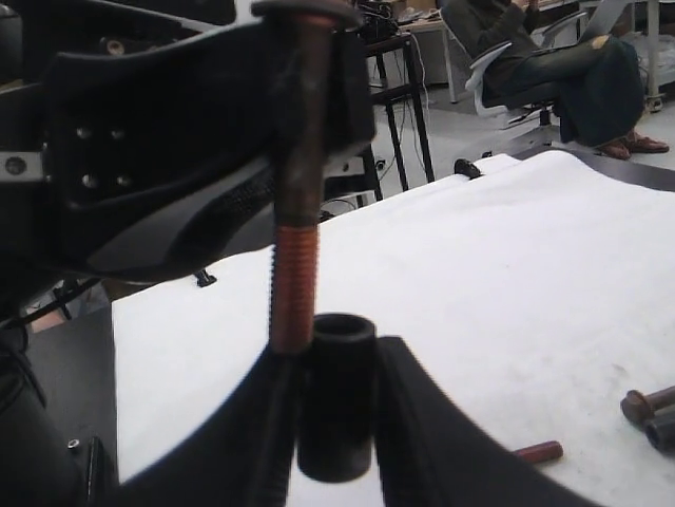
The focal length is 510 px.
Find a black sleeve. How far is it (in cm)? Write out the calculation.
Position in the image: (335, 396)
Opposite edges: (330, 483), (347, 314)
Size in the image = sqrt((347 - 330)**2 + (483 - 314)**2) = 170 px
True size ~ 3.5 cm
Distance from the camera = focal length * true size / size in the image = 510 * 3.5 / 170 = 10.5 cm
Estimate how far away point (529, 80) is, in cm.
243.6
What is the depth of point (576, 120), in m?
2.477
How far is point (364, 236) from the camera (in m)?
0.656
